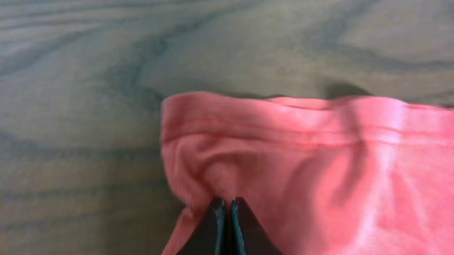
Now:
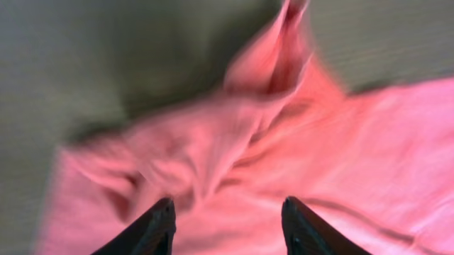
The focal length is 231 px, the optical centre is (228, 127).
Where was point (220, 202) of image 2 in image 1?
out of view
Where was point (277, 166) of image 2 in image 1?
out of view
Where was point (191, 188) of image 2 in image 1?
out of view
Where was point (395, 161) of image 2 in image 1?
out of view
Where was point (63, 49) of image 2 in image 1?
[94, 239]
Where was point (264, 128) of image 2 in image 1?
out of view
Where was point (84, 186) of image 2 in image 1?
out of view
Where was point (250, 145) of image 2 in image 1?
out of view
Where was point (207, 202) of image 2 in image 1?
out of view
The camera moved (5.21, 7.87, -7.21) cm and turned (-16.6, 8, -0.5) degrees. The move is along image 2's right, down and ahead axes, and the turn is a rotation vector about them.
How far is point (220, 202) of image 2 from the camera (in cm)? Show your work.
In image 1: out of view, so can't triangulate
Estimated depth ≈ 19.8 cm
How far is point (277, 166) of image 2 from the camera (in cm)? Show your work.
In image 1: out of view, so can't triangulate
Estimated depth ≈ 20.6 cm
